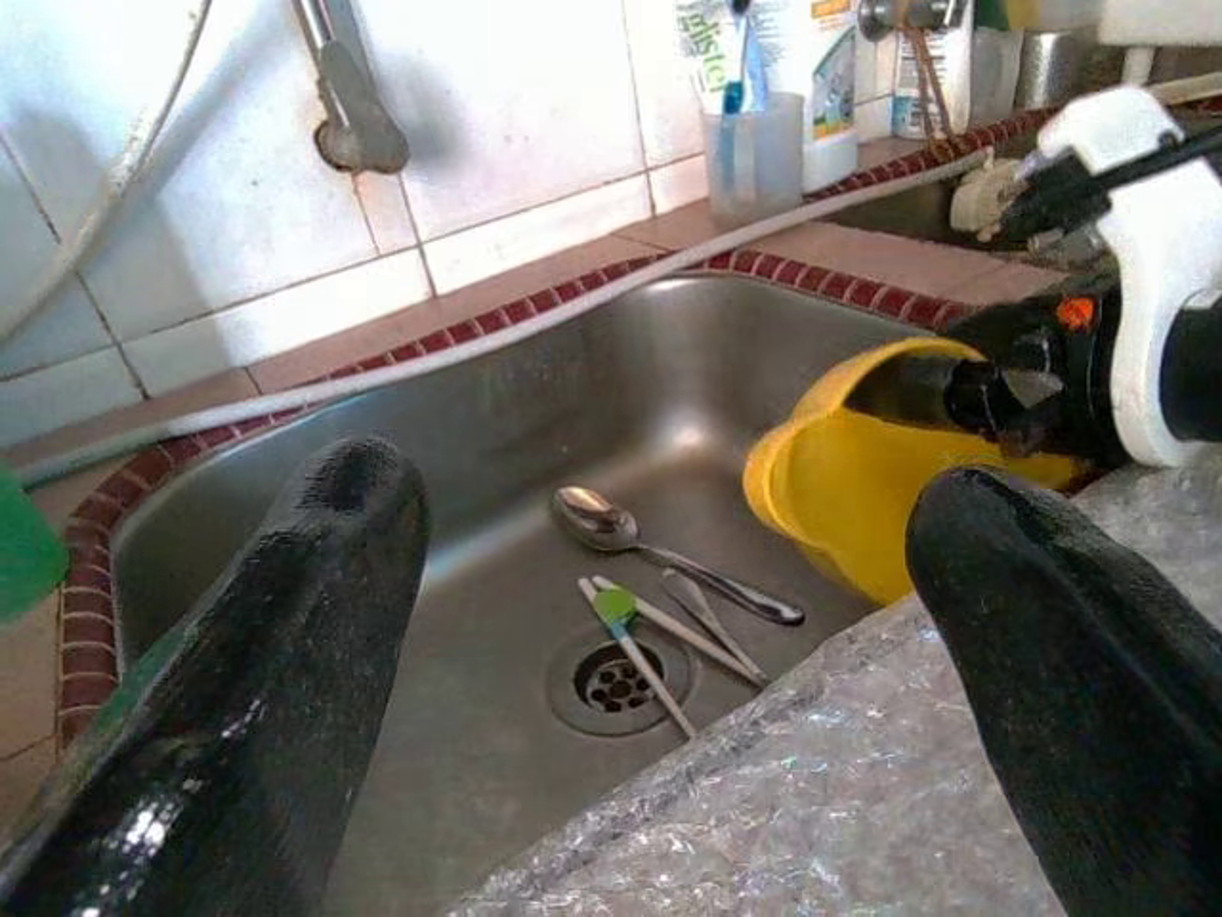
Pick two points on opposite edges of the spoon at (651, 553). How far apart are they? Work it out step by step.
Physical size ≈ 16.8 cm
Edge pixels: (554, 497), (771, 622)
Apparent size = √((771 - 554)² + (622 - 497)²) = 250 px
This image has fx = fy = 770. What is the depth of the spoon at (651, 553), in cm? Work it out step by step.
Distance = focal length · physical size / apparent size = 770 · 16.8 / 250 = 51.7 cm
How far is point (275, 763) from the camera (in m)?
0.061
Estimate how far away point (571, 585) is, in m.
0.495
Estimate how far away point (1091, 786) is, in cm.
6.9
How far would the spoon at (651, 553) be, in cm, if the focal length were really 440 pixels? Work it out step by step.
Distance = focal length · physical size / apparent size = 440 · 16.8 / 250 = 29.6 cm
